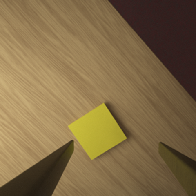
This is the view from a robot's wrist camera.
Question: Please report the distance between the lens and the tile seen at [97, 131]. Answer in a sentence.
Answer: The camera sees the tile seen at [97, 131] at a depth of 8.7in.

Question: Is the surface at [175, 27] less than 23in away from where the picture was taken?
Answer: no

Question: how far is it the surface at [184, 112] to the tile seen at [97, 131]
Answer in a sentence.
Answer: Measured in 3D, the distance from the surface at [184, 112] to the tile seen at [97, 131] is 6.5in.

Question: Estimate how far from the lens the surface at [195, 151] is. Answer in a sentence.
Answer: In camera coordinates, the surface at [195, 151] has a depth of 8.9in.

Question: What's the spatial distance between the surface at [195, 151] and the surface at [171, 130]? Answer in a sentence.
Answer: The distance separating the surface at [195, 151] and the surface at [171, 130] is roughly 2.5in.

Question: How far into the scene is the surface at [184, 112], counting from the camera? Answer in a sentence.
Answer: In camera coordinates, the surface at [184, 112] has a depth of 8.6in.

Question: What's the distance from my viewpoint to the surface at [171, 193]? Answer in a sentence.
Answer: The camera's distance to the surface at [171, 193] comes out to 9.3in.

